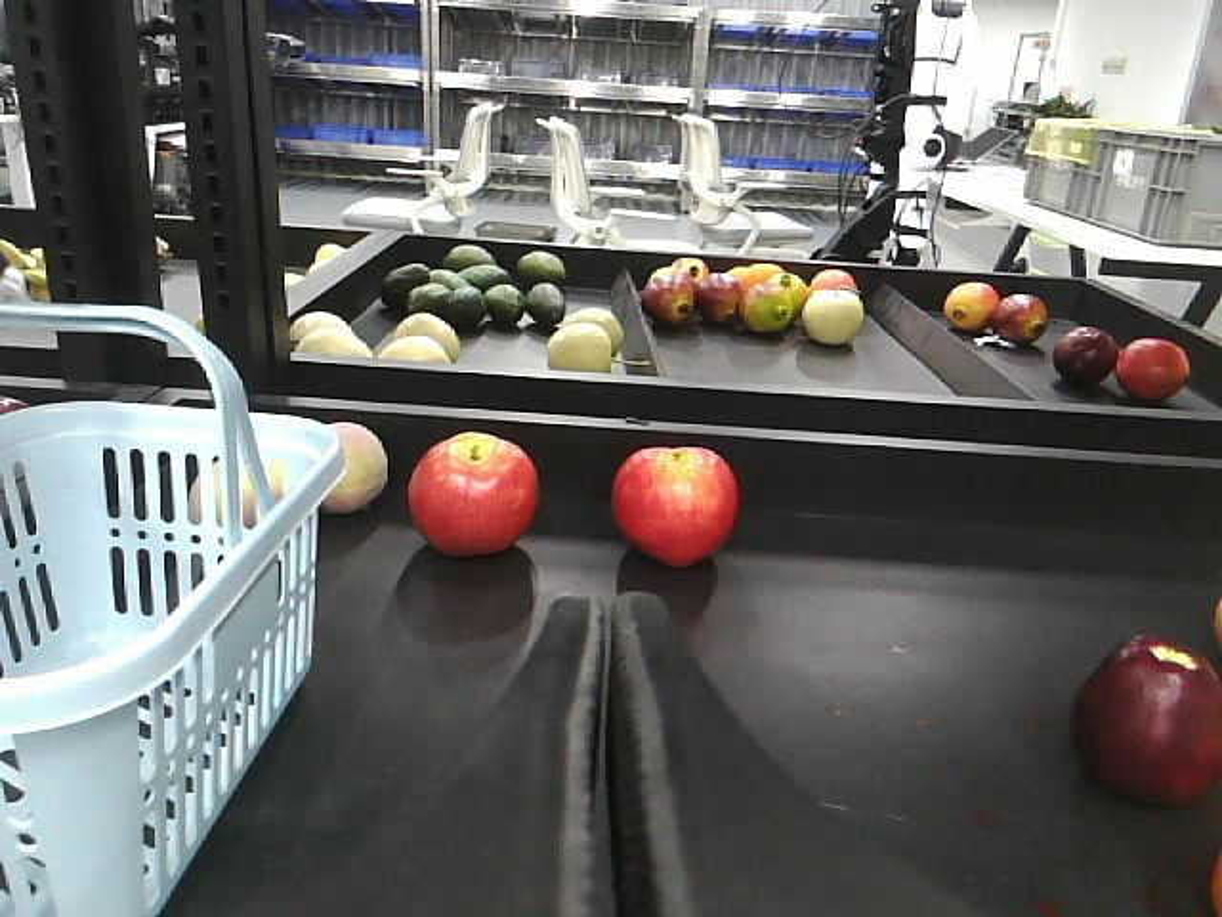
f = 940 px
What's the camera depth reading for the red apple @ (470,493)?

About 688 millimetres.

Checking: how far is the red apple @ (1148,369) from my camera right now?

About 1151 millimetres.

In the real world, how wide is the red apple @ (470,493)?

About 97 millimetres.

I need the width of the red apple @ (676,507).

About 95 millimetres.

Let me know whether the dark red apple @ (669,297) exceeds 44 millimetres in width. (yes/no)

Yes.

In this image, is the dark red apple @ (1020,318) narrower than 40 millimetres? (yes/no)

No.

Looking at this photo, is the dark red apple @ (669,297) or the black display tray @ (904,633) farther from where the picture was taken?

The dark red apple.

